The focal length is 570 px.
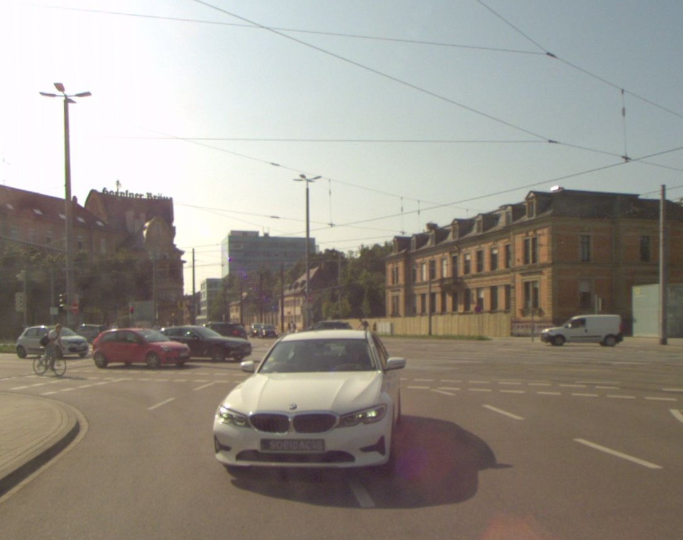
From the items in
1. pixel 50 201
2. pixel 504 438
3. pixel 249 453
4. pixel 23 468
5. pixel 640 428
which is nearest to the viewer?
pixel 249 453

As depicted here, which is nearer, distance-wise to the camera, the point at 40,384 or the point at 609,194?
the point at 40,384

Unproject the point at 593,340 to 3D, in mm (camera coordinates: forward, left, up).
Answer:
(34303, -14371, -4239)

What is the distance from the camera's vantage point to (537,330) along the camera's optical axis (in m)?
52.7

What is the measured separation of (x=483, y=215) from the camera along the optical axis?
66186mm

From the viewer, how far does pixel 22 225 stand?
70.6 m

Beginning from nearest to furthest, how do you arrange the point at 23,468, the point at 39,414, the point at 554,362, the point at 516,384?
the point at 23,468, the point at 39,414, the point at 516,384, the point at 554,362

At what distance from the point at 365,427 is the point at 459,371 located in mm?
13231

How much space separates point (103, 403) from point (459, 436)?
316 inches

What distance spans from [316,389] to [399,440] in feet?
6.61

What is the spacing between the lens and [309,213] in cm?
5072

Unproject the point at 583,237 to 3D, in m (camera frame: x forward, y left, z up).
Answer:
(56.40, -22.25, 2.68)

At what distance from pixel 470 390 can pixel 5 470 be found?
33.2ft

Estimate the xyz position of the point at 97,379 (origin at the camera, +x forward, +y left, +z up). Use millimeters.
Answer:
(17318, 7773, -3472)

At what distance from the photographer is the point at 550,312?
177ft

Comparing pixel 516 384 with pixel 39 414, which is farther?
pixel 516 384

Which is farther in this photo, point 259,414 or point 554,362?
point 554,362

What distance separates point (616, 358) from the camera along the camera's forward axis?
23.7m

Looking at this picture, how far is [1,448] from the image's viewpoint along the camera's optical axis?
7246 millimetres

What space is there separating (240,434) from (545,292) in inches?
2095

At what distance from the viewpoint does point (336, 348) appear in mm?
7700

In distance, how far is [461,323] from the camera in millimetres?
58313

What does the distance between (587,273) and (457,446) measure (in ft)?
172
